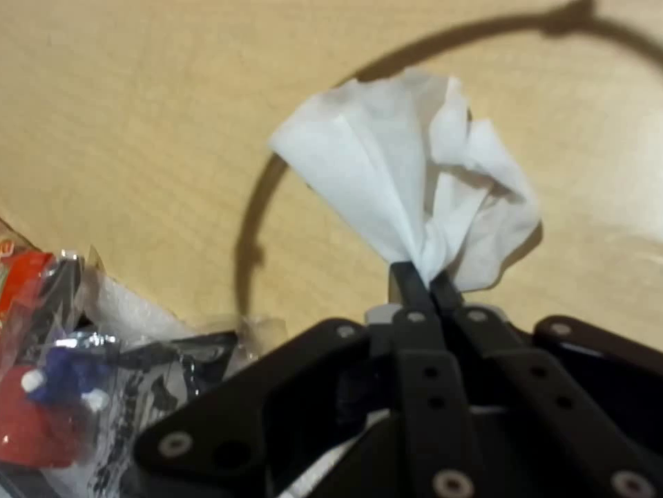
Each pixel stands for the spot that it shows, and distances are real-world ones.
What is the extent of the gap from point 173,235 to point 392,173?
0.464 feet

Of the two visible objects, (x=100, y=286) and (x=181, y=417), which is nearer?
(x=181, y=417)

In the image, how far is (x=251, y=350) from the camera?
212 millimetres

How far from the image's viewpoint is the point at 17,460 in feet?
0.729

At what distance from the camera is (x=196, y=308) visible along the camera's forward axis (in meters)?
0.240

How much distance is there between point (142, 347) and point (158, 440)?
0.151 m

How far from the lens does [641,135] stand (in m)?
0.147

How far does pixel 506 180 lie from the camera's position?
156 millimetres

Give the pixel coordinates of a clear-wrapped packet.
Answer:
[45,421]

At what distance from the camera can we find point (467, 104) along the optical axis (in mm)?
164

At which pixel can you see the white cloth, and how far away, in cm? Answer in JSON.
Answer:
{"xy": [397, 159], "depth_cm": 15.4}

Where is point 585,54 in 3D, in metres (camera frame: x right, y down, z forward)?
(0.078, -0.060, 0.157)

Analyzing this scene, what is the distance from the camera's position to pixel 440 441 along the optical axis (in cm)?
7.7

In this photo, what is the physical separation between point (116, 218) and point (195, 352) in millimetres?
114

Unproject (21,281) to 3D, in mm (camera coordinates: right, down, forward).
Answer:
(-172, 18, 281)

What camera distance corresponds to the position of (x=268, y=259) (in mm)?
219

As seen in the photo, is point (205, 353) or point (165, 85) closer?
point (205, 353)

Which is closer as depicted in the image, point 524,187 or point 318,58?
point 524,187

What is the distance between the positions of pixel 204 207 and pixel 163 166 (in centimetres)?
4.0
